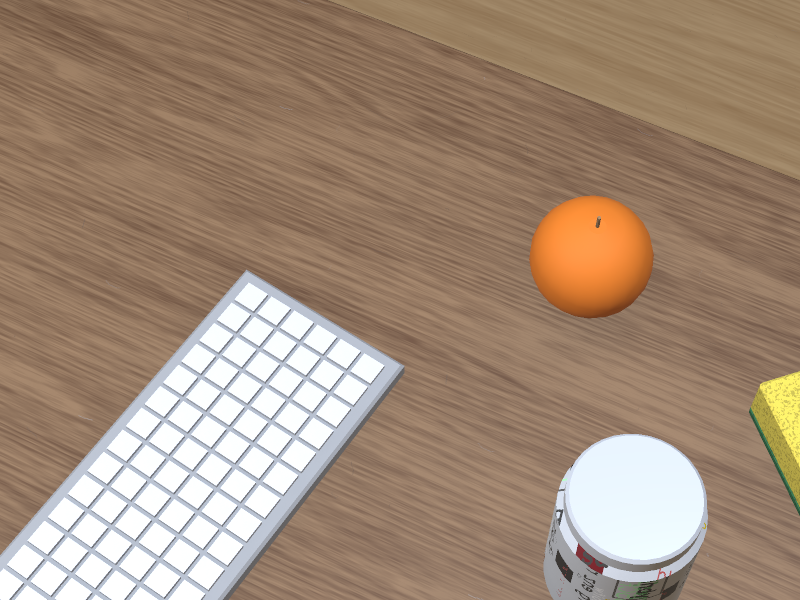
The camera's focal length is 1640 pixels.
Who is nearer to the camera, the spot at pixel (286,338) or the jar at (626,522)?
the jar at (626,522)
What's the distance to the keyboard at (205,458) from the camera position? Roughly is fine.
It's roughly 1.04 m from the lens.
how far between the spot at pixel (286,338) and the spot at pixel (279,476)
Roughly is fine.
It comes to 0.10 m.
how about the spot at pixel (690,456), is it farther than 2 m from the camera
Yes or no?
no
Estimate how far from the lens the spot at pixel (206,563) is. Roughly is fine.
Looks like 1.00 m.
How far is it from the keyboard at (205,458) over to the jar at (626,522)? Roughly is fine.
They're about 0.28 m apart.
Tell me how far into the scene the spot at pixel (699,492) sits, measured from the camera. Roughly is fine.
Somewhere near 0.92 m.
